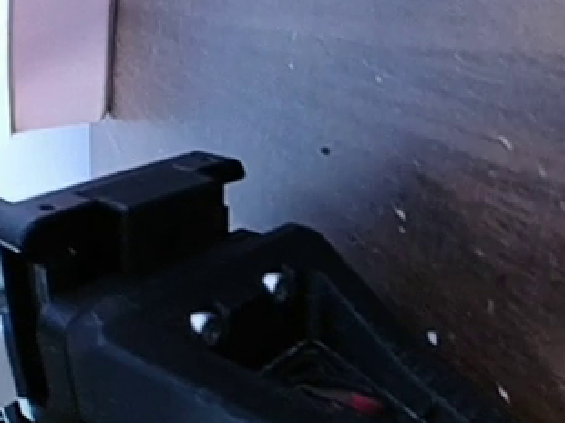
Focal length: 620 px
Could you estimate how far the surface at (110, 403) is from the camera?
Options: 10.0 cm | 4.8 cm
10.0 cm
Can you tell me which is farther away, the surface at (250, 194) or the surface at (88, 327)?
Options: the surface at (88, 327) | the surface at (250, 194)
the surface at (250, 194)
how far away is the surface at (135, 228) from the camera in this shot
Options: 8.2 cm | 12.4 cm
12.4 cm
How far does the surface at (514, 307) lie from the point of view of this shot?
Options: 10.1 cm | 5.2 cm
10.1 cm
